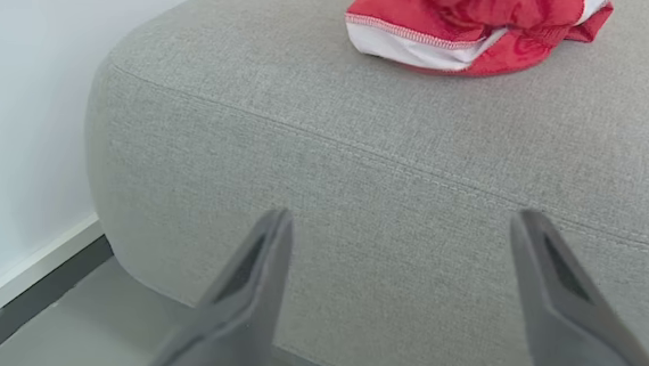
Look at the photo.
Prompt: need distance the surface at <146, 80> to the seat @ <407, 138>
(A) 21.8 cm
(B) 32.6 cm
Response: (A) 21.8 cm

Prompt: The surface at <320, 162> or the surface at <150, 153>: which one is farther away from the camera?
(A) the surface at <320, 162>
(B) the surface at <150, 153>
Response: (B) the surface at <150, 153>

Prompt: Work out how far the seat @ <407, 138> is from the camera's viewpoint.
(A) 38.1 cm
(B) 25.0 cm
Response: (A) 38.1 cm

